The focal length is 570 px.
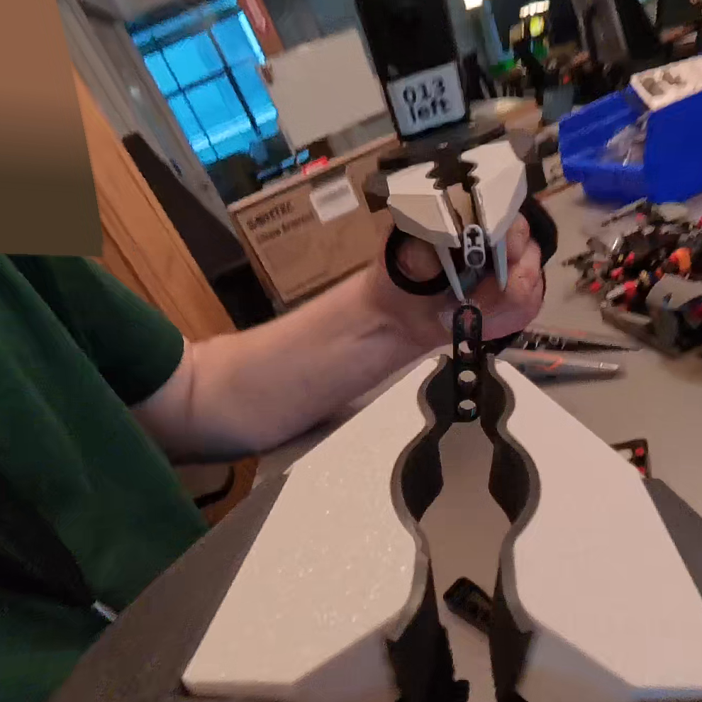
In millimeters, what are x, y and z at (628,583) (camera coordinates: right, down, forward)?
(37, 31, 66)

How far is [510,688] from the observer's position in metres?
0.200

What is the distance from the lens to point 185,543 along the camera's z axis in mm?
376

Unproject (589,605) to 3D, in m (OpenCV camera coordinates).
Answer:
(0.030, 0.032, 0.064)

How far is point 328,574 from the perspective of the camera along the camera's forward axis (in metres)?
0.076

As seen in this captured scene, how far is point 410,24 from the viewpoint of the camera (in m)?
0.313

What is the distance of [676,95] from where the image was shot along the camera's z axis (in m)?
0.690

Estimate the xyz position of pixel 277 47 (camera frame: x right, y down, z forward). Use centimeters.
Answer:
(-47.4, -234.0, 504.7)

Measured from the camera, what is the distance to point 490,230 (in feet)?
0.705

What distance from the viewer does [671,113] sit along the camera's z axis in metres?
0.546

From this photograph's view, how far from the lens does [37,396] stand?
322 mm

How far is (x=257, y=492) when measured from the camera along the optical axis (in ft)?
0.307
